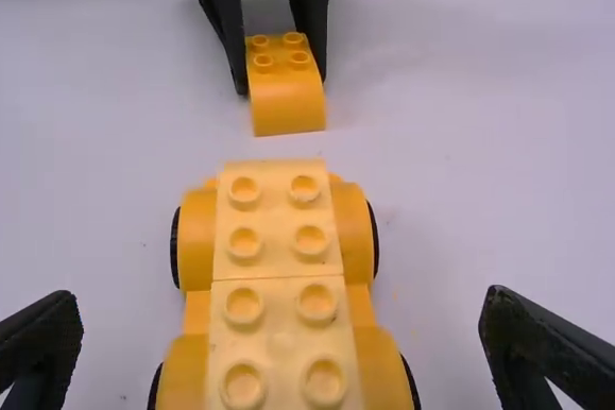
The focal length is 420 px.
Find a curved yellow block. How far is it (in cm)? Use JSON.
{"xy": [286, 83], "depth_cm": 18.2}
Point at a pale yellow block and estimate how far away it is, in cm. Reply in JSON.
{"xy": [276, 224], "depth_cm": 10.9}
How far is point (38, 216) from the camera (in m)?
0.159
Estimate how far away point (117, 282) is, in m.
0.141
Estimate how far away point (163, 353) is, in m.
0.126
